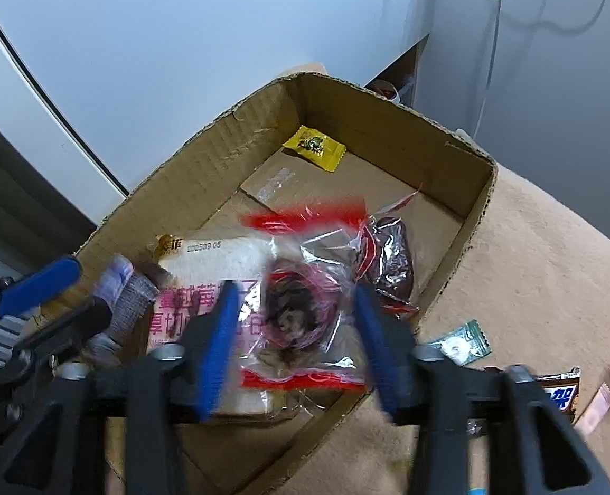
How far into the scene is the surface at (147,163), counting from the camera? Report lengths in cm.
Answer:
roughly 26.9 cm
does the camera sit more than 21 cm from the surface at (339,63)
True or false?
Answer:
true
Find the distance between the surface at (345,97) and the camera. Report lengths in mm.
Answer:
roughly 209 mm
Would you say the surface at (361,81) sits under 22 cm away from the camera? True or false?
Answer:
false
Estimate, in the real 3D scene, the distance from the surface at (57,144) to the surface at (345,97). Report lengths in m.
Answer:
roughly 0.219 m
